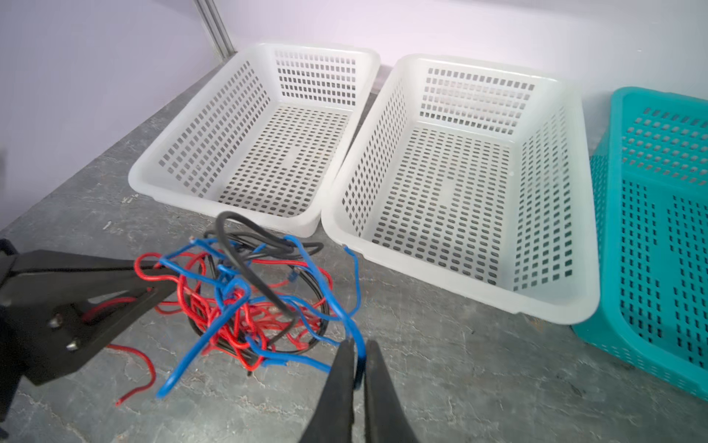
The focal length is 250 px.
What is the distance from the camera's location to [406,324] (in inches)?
12.00

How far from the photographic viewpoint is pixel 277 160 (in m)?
0.448

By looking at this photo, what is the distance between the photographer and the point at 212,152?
0.412m

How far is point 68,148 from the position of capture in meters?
0.485

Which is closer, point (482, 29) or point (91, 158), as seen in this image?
point (482, 29)

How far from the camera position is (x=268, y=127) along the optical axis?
49.6 centimetres

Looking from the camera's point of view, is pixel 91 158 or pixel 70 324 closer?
pixel 70 324

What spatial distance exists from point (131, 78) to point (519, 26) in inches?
29.93

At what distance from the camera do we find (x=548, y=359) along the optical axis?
27.7 centimetres

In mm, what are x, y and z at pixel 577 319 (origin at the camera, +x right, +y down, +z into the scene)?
(179, 82, 202)

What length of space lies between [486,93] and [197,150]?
47.1 centimetres

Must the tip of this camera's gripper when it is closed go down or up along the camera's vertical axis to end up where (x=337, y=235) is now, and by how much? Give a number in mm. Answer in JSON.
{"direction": "up", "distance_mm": 29}

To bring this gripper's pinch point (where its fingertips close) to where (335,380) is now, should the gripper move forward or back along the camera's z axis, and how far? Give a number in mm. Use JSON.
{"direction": "back", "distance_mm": 22}

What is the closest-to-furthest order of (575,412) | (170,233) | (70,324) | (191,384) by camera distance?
(70,324) → (575,412) → (191,384) → (170,233)

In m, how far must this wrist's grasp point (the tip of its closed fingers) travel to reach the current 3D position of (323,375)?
0.228

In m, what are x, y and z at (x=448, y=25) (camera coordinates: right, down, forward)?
(0.154, -0.299, 0.423)

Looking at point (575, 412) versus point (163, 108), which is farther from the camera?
point (163, 108)

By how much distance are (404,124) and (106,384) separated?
1.758ft

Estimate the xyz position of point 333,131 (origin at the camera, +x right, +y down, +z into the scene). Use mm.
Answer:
(-46, -145, 477)

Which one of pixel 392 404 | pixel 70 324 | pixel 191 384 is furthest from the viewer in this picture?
pixel 191 384

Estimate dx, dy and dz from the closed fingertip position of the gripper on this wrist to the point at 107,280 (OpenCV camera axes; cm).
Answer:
(-16.0, -1.0, 6.5)

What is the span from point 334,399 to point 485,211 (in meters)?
0.364

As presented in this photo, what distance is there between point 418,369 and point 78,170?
2.366 feet

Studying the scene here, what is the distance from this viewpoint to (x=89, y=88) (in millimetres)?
489

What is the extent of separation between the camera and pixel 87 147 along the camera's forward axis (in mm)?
508

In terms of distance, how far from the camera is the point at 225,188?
0.423 metres

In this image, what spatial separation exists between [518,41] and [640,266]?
0.346 meters
